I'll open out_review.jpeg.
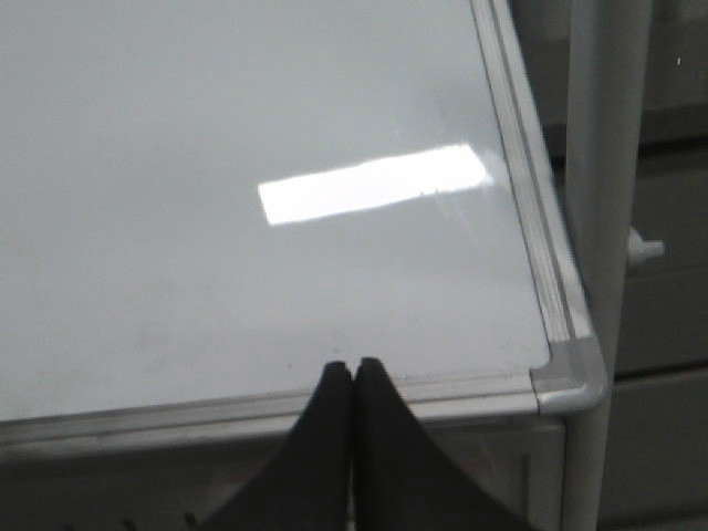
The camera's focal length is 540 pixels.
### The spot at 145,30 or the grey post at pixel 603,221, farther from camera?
That's the spot at 145,30.

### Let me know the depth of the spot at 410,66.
0.303 meters.

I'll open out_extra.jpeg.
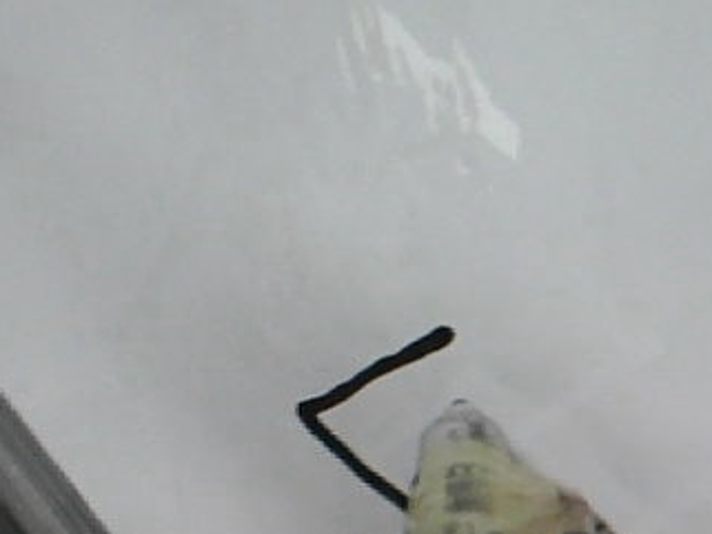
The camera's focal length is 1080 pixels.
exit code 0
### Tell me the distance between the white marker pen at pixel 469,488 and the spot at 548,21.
0.114 meters or so.

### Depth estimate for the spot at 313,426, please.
It's roughly 0.235 meters from the lens.

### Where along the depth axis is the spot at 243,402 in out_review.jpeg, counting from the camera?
It's roughly 0.248 meters from the lens.

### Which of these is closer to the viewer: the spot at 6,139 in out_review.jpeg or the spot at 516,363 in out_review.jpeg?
It's the spot at 516,363 in out_review.jpeg.

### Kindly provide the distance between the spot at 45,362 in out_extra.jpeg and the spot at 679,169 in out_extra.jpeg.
Around 0.170 meters.

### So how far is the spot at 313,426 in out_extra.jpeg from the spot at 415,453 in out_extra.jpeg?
I get 0.026 meters.

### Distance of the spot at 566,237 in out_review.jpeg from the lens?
About 0.257 meters from the camera.

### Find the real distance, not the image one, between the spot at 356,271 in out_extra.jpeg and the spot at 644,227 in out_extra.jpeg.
It's about 0.064 meters.

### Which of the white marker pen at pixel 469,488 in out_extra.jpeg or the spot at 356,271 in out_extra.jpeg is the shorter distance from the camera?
The white marker pen at pixel 469,488 in out_extra.jpeg is in front.

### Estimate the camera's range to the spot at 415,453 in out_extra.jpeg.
Somewhere near 0.221 meters.

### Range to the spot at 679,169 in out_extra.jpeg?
Roughly 0.191 meters from the viewpoint.

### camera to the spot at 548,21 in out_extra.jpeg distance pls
Roughly 0.208 meters.

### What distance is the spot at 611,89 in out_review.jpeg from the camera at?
I'd estimate 0.206 meters.

